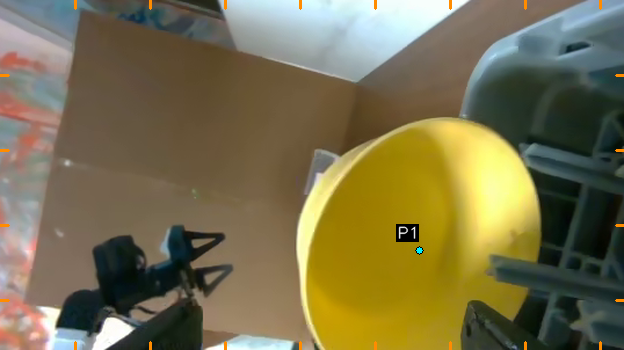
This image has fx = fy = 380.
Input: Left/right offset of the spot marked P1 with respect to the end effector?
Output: 4.8 centimetres to the right
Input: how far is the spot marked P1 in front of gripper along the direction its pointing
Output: about 9.7 centimetres
